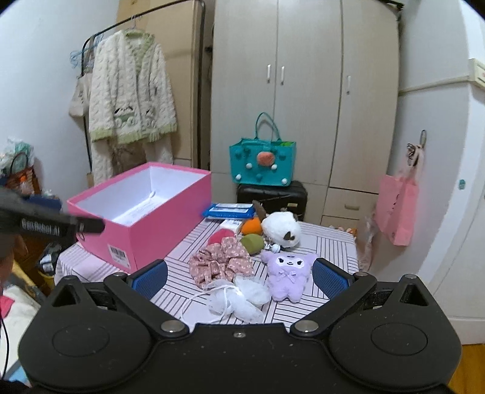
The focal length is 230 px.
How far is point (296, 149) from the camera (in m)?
1.150
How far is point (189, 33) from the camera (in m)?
1.039
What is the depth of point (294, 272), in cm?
34.4
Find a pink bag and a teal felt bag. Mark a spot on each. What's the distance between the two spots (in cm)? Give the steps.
Pink bag: at (394, 216), depth ≈ 79.3 cm
Teal felt bag: at (258, 161), depth ≈ 101.2 cm
Difference in the image plane ≈ 62.4 cm
Depth difference = 101.2 − 79.3 = 21.9 cm
Straight-line distance = √(difference in the image plane² + depth difference²) = √(62.4² + 21.9²) = 66.1 cm
